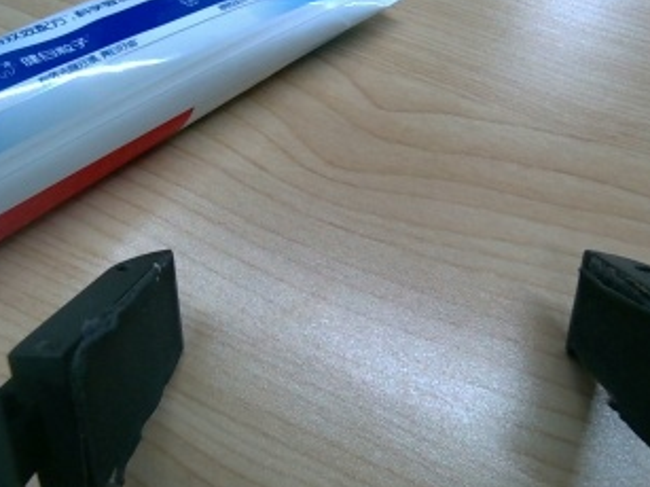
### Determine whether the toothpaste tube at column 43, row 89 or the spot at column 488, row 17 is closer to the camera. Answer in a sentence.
I'd say the toothpaste tube at column 43, row 89.

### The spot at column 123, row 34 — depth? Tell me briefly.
Depth: 4.4 in.

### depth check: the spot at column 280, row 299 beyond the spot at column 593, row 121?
No

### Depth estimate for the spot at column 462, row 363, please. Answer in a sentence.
It's roughly 3.9 in from the lens.

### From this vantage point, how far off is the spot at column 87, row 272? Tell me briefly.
Depth: 4.4 in.

